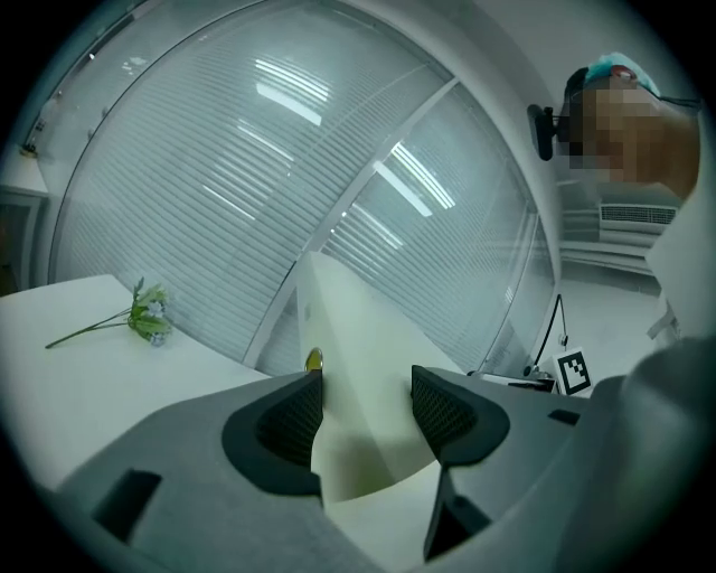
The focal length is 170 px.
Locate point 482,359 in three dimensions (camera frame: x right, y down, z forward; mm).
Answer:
(734, 446, 837)

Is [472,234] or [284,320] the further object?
[472,234]

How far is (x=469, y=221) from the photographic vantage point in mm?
624

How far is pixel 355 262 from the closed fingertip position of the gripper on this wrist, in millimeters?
398

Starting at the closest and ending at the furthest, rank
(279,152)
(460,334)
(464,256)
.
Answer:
(279,152), (464,256), (460,334)

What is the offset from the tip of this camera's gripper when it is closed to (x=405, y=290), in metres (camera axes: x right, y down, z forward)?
(0.146, -0.037, 0.454)

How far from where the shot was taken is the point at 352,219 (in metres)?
0.462

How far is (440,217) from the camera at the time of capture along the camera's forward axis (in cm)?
56.8

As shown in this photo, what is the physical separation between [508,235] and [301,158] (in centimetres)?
106.4

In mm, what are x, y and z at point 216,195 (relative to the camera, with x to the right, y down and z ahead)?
(-367, -231, 323)

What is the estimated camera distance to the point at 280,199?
1.254ft

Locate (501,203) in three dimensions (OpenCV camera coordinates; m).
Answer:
(0.764, -0.447, 0.701)

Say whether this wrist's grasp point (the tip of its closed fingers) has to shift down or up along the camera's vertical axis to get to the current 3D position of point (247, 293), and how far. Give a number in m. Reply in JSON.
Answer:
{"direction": "up", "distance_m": 0.032}

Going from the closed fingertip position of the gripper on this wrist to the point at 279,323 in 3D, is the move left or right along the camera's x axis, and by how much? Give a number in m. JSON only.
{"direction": "left", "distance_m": 0.235}

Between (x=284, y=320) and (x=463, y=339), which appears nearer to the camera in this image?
(x=284, y=320)

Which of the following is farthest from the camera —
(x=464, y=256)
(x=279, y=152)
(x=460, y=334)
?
(x=460, y=334)

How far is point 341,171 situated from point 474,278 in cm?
69.4

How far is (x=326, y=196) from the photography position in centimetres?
41.9

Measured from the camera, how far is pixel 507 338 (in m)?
0.917

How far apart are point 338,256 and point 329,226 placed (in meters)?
0.088

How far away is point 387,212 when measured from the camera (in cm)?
49.5

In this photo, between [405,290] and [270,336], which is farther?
[405,290]

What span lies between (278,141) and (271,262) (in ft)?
1.097

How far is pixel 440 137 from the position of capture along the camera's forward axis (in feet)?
1.693

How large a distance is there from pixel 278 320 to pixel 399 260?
1.348 feet

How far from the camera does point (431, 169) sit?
0.524m

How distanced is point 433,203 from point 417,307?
0.385m
